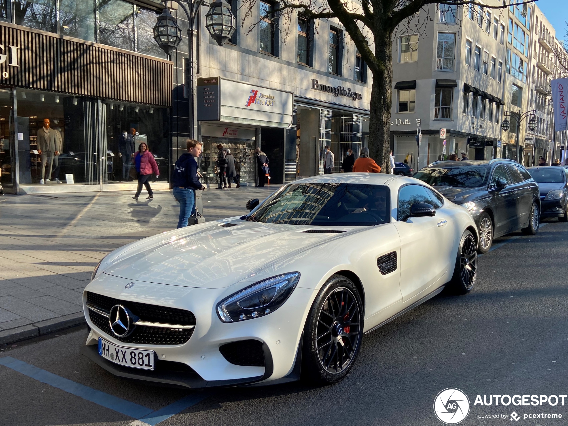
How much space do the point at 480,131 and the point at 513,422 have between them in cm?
4543

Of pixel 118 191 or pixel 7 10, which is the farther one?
pixel 118 191

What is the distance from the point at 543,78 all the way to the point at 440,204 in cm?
7248

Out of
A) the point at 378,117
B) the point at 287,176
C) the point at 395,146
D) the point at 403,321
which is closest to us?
the point at 403,321

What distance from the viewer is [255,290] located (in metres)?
3.07

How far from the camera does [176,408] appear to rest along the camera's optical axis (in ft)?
10.3

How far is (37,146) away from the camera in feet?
48.2

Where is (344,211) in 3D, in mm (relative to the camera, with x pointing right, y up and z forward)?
(565, 18, 4566)

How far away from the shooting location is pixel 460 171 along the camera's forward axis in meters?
9.15

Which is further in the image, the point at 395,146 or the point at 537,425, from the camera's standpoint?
the point at 395,146

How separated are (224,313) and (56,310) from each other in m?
2.75

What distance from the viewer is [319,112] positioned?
2508 centimetres

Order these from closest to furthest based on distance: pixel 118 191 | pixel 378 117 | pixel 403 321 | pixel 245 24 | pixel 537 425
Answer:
pixel 537 425 → pixel 403 321 → pixel 378 117 → pixel 118 191 → pixel 245 24

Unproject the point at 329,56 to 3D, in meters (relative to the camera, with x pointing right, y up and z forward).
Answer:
(2.37, 8.16, 25.53)

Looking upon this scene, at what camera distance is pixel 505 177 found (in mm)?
9383

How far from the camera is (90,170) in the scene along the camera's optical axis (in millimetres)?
16078

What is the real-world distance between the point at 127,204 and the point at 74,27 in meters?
6.09

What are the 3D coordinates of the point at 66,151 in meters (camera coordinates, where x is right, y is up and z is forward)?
(-6.89, 1.96, 15.55)

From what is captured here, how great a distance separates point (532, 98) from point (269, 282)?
69740 millimetres

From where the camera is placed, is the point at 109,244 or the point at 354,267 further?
the point at 109,244

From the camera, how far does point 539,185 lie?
42.2 ft

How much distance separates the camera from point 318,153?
2536 centimetres

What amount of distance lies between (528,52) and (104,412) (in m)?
66.2
